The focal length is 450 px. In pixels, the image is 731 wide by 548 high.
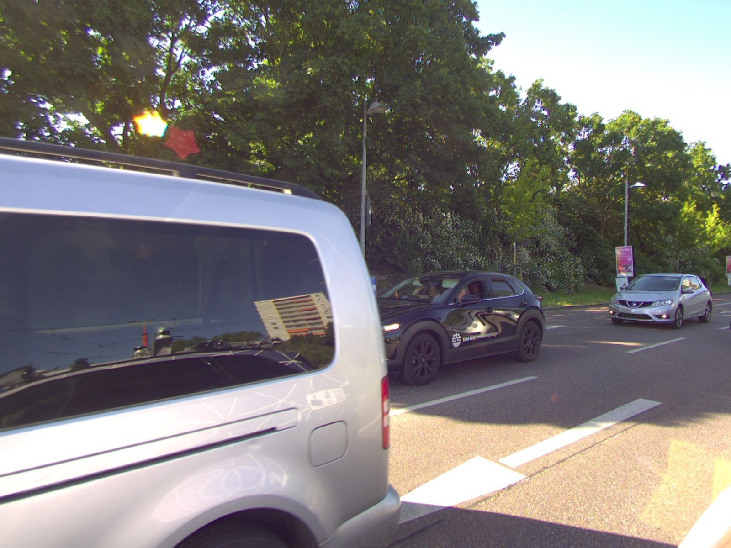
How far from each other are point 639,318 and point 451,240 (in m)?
9.72

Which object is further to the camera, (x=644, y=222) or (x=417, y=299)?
(x=644, y=222)

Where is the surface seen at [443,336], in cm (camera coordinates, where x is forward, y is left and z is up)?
(637, -111, -85)

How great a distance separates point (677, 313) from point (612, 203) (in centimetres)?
2151

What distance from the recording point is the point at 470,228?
22.6 meters

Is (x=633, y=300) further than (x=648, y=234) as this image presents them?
No

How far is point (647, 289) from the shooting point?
12857 mm

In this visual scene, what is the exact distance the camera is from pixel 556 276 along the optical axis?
25.0 meters

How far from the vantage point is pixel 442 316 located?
6.23 metres

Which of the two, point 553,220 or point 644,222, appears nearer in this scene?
point 553,220

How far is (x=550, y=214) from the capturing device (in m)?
26.9

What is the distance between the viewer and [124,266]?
1385mm

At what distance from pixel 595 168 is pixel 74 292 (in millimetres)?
31155

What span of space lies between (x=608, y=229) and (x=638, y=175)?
639 cm

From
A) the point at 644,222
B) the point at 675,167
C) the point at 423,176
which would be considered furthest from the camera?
the point at 644,222

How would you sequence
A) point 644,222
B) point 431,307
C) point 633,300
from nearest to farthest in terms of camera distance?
point 431,307
point 633,300
point 644,222

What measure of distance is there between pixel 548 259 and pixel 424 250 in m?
9.65

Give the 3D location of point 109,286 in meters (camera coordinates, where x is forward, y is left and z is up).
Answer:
(1.37, 0.77, -0.04)

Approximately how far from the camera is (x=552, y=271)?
2286 centimetres

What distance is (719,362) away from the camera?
7496 millimetres

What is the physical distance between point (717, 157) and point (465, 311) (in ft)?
184

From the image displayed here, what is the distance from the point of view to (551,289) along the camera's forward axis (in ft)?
78.3

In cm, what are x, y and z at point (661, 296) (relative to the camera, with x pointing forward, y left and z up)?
(1244, -820, -59)
